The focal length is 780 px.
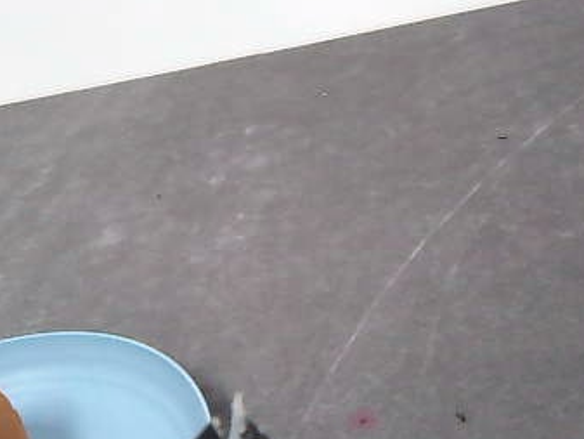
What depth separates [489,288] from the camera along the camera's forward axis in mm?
365

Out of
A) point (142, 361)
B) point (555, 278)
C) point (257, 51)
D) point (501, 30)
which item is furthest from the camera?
point (257, 51)

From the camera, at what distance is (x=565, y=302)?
346 millimetres

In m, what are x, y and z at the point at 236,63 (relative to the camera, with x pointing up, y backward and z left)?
(0.148, -0.760, 0.053)

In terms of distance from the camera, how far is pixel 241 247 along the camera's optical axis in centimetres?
44.5

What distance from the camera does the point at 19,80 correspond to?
2.632 feet

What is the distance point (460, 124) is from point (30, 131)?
0.395 m

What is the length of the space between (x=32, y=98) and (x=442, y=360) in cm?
61.4

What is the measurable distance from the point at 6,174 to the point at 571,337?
1.524 ft

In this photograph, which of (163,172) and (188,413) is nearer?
(188,413)

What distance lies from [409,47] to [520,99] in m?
0.169

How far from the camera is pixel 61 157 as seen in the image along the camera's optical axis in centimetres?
63.6

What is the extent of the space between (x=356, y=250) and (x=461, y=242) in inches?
2.11

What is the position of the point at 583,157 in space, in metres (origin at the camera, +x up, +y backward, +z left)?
(0.034, -0.456, -0.161)

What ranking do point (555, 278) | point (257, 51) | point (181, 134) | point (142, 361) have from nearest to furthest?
point (142, 361) → point (555, 278) → point (181, 134) → point (257, 51)

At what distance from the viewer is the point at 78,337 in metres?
0.351

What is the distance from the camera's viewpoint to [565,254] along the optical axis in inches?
14.87

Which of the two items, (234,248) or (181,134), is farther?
(181,134)

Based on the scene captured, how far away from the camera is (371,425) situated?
0.991 ft

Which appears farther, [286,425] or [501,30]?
[501,30]

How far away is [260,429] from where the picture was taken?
0.311m

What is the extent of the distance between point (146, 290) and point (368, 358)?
0.144 meters

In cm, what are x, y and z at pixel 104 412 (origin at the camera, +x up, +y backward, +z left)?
(-8.4, -33.1, 8.2)
